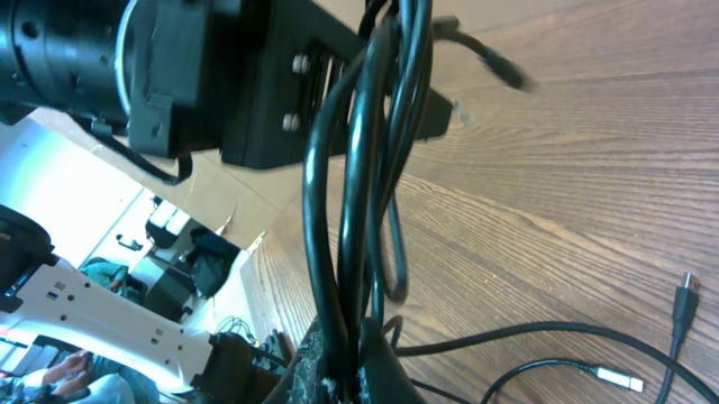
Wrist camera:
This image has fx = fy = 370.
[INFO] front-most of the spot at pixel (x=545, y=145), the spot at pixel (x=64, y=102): the spot at pixel (x=64, y=102)
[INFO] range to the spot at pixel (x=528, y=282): 0.374 metres
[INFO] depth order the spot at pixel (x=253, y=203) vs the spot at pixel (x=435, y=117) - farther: the spot at pixel (x=253, y=203)
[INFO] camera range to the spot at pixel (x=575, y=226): 0.373 metres
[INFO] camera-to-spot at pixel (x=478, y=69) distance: 0.716 metres
